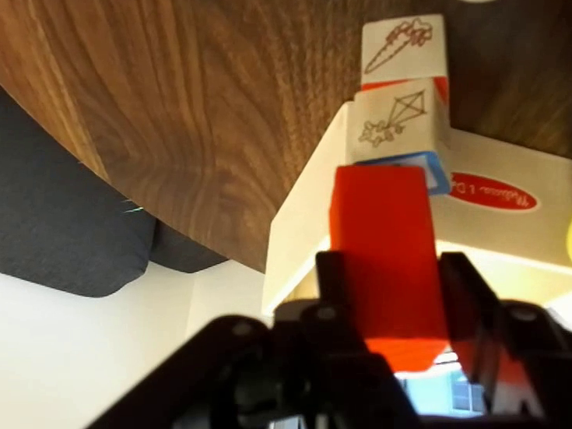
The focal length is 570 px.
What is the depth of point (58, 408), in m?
1.442
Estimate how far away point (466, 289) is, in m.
0.142
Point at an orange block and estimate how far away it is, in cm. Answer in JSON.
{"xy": [380, 205], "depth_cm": 17.6}
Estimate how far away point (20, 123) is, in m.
1.172
